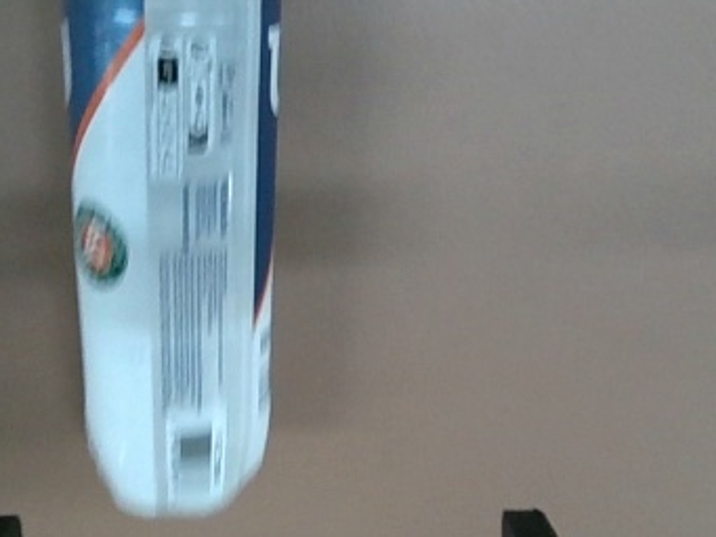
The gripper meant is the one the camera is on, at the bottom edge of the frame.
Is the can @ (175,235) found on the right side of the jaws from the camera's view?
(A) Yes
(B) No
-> B
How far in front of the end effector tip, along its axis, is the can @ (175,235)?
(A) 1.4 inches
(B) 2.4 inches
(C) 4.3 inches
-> C
